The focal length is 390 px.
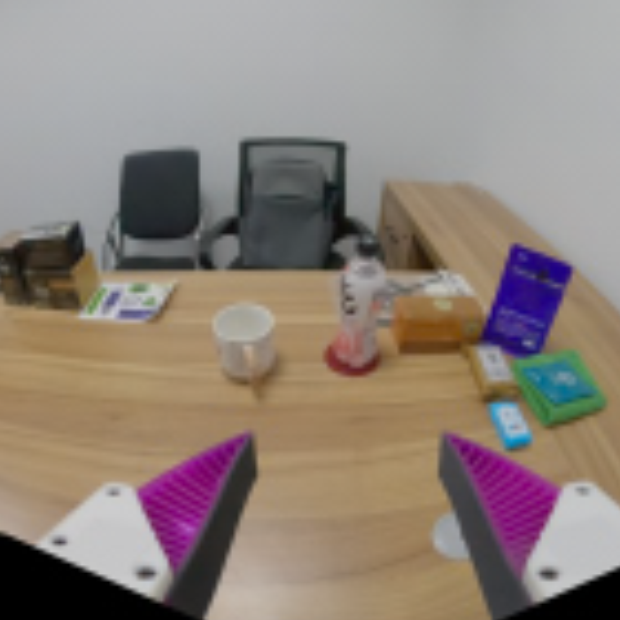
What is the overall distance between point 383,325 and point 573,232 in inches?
30.40

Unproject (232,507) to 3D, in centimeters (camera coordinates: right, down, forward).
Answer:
(-2.8, 6.8, 12.0)

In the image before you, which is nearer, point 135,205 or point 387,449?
point 387,449

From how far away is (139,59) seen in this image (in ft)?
4.57

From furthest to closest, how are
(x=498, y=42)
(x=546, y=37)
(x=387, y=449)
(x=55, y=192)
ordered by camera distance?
(x=55, y=192), (x=498, y=42), (x=546, y=37), (x=387, y=449)

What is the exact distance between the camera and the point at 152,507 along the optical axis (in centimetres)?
9.9

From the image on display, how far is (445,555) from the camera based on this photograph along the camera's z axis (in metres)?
0.35

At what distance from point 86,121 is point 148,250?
2.544 ft

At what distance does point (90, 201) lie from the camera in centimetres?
176.3

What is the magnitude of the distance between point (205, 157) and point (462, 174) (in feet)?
4.09

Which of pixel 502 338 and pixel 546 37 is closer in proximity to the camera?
pixel 502 338

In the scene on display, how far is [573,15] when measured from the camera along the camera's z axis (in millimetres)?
724

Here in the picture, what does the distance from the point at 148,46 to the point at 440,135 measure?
1501 millimetres

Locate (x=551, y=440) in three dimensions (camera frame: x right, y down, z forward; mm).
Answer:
(356, 202, 476)

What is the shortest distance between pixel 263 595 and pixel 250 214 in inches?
48.10

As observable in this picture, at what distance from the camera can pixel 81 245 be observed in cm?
68.6

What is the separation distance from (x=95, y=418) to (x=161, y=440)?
4.73 inches

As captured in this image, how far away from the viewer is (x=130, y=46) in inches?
52.90

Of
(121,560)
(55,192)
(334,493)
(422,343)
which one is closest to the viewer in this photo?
(121,560)

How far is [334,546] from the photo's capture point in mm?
373

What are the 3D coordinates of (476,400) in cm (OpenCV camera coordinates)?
(25.6, 14.4, 55.5)

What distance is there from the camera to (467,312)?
61.7 centimetres

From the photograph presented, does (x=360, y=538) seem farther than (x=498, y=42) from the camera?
No
